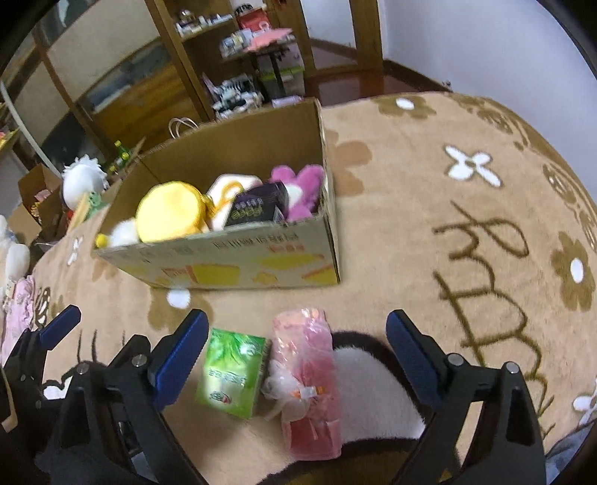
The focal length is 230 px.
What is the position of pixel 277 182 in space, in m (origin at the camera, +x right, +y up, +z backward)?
(-0.017, 0.054, -0.187)

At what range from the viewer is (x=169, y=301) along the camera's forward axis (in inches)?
9.74

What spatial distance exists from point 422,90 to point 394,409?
6.355ft

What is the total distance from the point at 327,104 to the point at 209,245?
4.933ft

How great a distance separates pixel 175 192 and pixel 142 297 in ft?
0.54

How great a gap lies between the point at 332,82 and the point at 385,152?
67.50 inches

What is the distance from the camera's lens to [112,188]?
72.1cm

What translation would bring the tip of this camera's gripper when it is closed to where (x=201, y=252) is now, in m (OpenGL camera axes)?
(-0.069, 0.033, -0.024)

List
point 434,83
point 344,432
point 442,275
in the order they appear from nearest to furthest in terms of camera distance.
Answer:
point 344,432
point 442,275
point 434,83

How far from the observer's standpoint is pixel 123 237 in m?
0.19

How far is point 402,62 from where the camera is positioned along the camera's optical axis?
1313 mm

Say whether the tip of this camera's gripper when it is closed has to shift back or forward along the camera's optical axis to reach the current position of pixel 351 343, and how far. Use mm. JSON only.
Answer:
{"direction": "forward", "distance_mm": 55}

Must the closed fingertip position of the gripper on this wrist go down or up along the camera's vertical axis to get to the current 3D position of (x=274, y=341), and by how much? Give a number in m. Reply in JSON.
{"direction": "down", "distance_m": 0.045}

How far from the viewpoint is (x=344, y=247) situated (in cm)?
23.0

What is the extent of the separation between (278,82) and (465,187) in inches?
46.82

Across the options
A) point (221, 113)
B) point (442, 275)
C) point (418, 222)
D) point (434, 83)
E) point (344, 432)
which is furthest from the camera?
point (434, 83)

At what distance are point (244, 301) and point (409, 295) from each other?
0.16m

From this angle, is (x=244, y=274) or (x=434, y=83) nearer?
(x=244, y=274)

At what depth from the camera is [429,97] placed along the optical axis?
0.34 meters

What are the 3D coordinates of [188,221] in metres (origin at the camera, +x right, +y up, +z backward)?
(-0.098, 0.024, -0.192)

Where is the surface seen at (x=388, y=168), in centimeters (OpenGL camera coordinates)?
(11.6, 10.1, -26.6)

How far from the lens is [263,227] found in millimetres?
125

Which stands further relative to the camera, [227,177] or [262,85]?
[262,85]

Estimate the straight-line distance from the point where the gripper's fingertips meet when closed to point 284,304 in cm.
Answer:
9.0

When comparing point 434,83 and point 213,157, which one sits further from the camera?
point 434,83

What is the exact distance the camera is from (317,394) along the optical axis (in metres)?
0.15

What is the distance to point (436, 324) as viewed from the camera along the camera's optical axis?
0.17m
